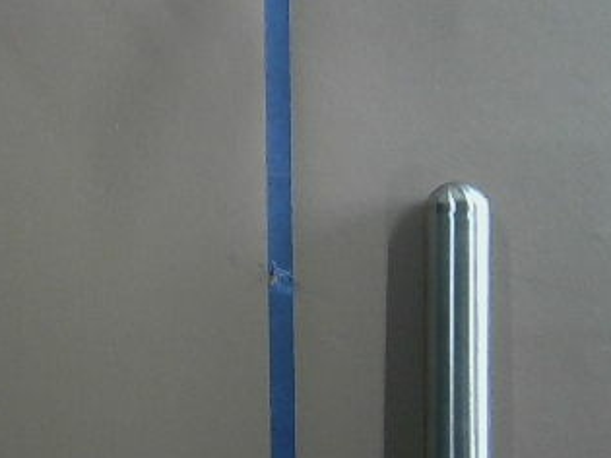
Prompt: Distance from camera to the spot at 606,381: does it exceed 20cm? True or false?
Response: True.

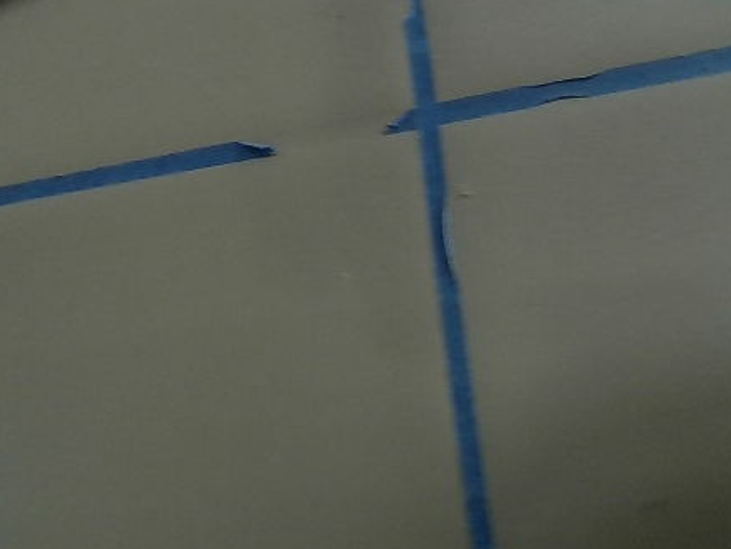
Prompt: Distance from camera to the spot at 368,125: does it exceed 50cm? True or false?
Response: False.

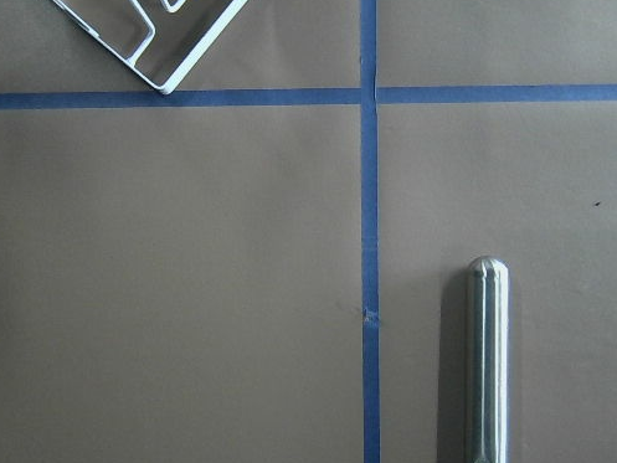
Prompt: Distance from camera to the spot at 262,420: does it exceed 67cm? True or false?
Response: False.

